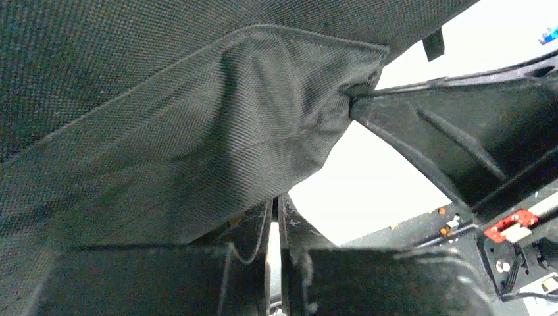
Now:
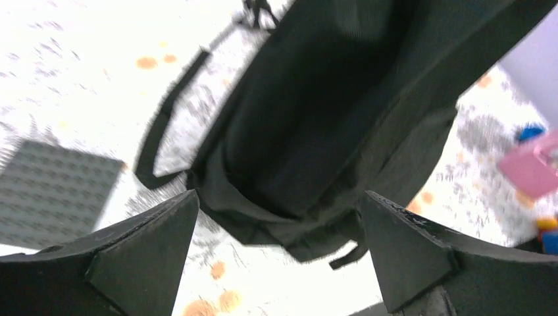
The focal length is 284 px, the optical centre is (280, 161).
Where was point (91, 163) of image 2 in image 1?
out of view
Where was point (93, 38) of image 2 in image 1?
out of view
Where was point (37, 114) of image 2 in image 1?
out of view
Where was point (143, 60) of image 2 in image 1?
out of view
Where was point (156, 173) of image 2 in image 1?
out of view
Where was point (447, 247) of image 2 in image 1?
on the gripper
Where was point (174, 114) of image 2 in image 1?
out of view
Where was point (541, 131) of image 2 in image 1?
out of view
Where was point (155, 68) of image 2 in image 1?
out of view
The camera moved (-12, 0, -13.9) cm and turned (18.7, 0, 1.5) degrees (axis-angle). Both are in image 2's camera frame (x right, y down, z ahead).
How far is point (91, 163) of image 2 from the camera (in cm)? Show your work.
Match in image 1: out of view, so can't triangulate
Depth ≈ 37.2 cm
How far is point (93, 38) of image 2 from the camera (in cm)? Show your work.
Match in image 1: out of view, so can't triangulate
Depth ≈ 47.8 cm
